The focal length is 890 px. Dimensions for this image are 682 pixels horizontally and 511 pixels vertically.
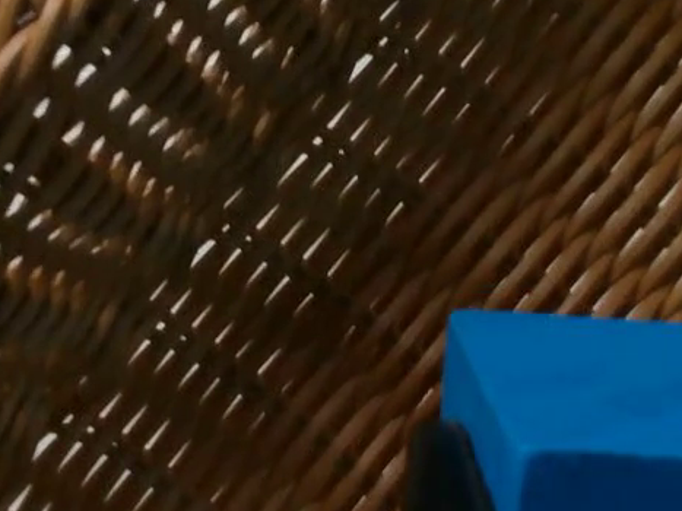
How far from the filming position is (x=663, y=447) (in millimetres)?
95

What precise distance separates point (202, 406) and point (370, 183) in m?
0.06

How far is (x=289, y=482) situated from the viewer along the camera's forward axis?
0.648ft

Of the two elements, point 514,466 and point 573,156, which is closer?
point 514,466

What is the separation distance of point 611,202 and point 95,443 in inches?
4.94

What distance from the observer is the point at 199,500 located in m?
0.20

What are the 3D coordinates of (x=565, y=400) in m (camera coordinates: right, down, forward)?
(0.027, 0.017, 0.108)

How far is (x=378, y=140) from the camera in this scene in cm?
19.9

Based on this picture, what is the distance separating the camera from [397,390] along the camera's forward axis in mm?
198

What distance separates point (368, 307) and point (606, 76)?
7.5cm

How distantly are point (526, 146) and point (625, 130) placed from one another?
0.02 m

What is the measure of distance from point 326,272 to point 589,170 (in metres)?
0.06

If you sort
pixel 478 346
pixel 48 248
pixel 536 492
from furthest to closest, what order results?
pixel 48 248, pixel 478 346, pixel 536 492

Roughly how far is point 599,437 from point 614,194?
117mm

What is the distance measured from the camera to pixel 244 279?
7.71 inches

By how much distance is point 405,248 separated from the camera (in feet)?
0.66

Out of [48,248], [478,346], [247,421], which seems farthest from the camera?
[247,421]

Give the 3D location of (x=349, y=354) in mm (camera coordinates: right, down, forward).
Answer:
(2, 22, 199)

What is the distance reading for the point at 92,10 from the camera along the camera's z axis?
14.6cm

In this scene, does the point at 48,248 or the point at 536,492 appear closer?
the point at 536,492

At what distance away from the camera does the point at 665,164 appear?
204 mm

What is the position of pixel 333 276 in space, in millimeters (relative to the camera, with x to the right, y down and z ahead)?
(-2, 5, 199)

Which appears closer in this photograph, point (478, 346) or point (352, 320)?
point (478, 346)
